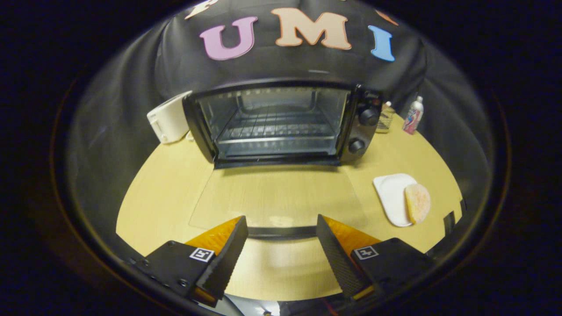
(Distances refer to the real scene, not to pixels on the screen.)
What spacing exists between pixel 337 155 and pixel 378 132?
0.277 m

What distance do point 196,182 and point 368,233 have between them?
0.373 m

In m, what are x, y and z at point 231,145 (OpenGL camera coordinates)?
(-0.113, 0.043, -0.290)

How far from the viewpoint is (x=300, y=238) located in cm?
19.8

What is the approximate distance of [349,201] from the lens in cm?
24.0

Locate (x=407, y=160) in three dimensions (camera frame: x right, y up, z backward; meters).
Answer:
(0.363, 0.010, -0.309)

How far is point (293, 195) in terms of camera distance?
0.844 feet

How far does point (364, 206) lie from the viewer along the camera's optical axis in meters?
0.229

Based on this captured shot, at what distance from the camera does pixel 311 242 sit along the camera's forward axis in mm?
193

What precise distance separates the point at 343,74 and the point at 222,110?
60.5cm

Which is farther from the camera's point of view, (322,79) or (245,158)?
(245,158)

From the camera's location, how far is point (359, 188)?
0.258 m

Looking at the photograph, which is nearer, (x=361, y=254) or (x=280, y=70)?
(x=361, y=254)

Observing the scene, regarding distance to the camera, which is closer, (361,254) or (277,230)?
(361,254)

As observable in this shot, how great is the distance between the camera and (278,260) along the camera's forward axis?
0.569 feet

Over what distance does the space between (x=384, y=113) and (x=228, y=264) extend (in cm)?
55.4

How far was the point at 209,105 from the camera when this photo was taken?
216mm
